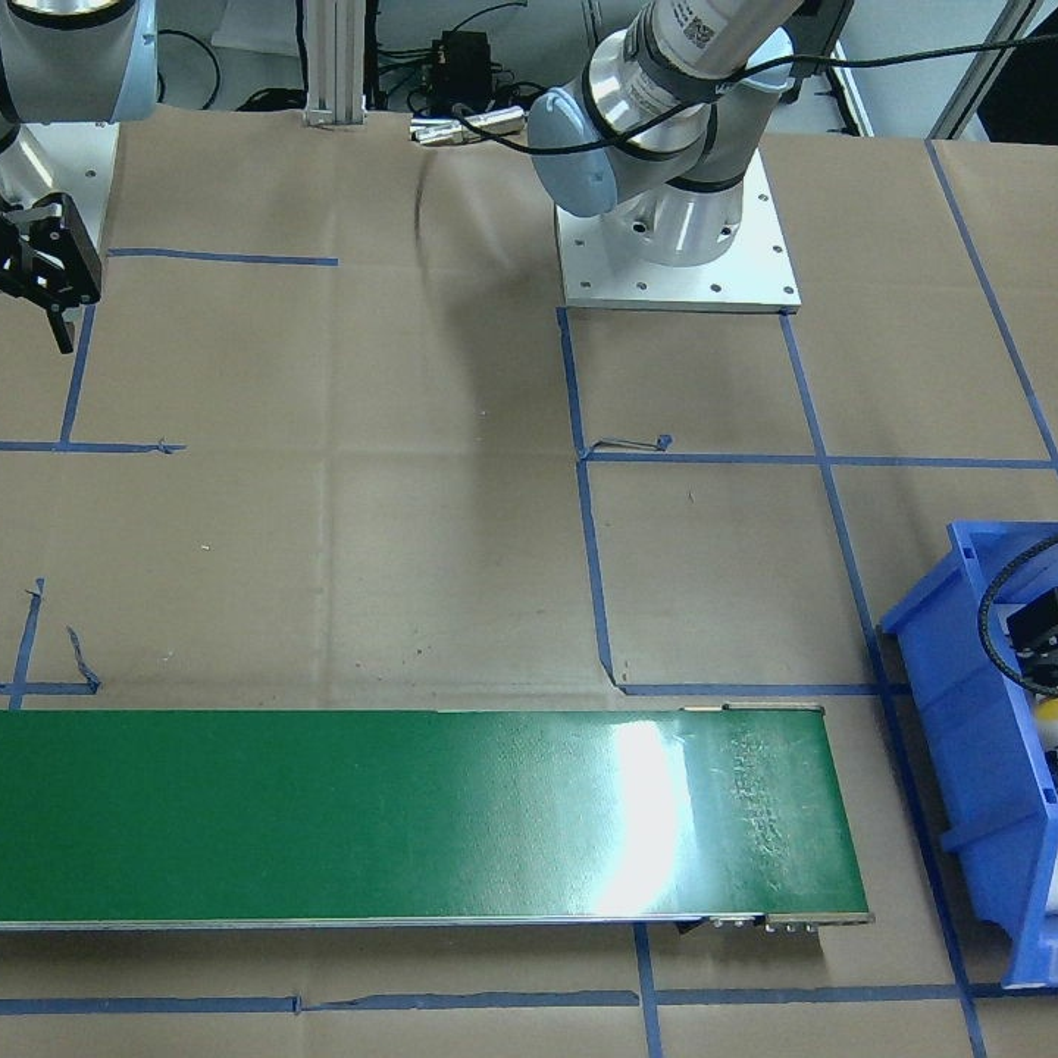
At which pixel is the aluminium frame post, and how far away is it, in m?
(337, 30), 1.090 m
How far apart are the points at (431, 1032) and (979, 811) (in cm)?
44.2
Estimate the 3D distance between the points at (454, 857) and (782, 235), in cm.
80.0
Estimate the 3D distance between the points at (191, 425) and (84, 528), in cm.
14.4
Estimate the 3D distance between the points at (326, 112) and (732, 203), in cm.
46.2
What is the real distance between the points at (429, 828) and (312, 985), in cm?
14.3
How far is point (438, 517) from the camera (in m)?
0.944
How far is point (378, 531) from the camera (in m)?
0.933
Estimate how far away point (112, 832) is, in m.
0.721
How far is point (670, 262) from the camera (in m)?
1.096
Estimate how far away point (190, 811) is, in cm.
73.4
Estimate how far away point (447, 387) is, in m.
1.026
